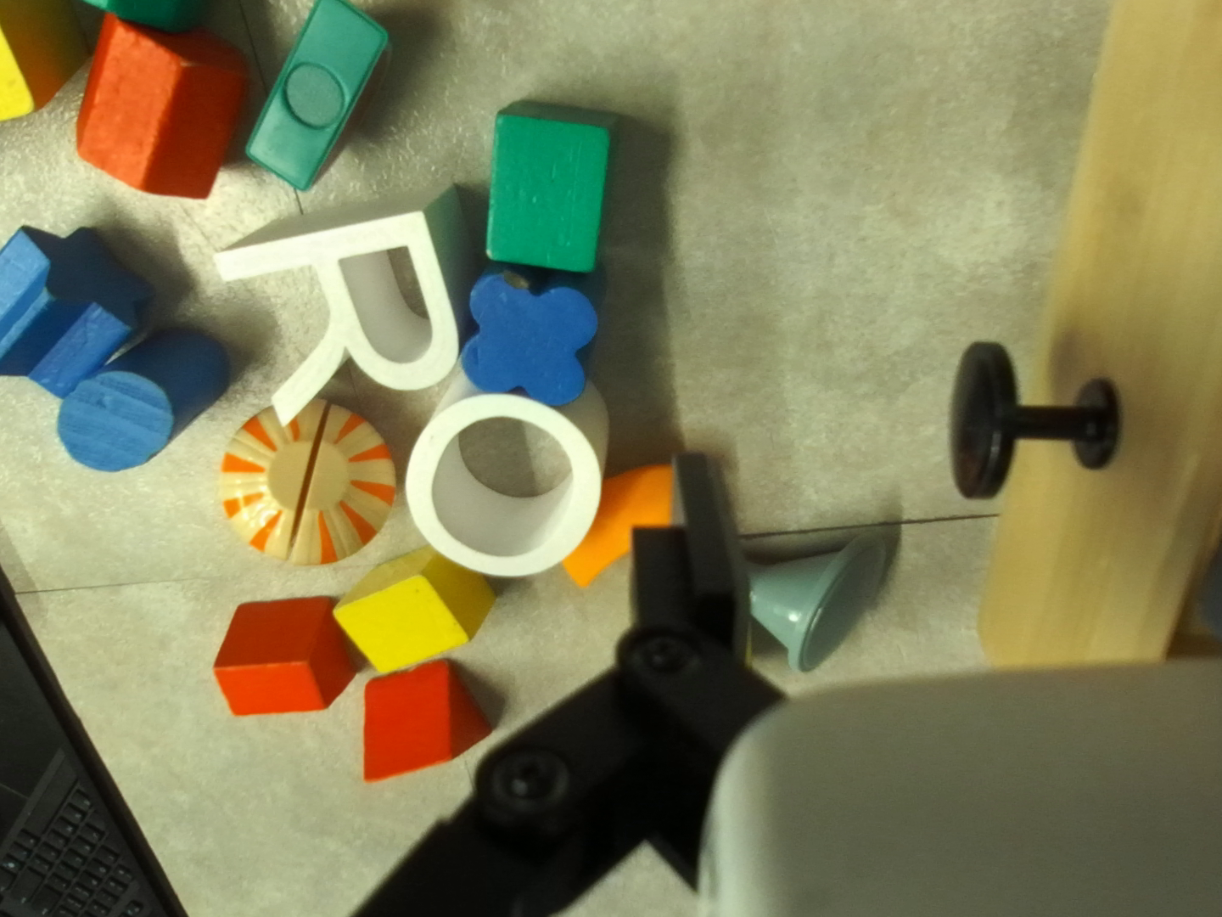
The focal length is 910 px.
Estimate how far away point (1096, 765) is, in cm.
7.3
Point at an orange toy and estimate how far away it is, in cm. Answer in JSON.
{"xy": [165, 93], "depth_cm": 24.2}
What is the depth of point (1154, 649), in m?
0.159
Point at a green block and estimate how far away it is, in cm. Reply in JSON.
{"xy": [549, 170], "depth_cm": 24.7}
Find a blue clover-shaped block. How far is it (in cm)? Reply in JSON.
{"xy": [532, 304], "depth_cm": 25.7}
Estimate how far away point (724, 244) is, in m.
0.285
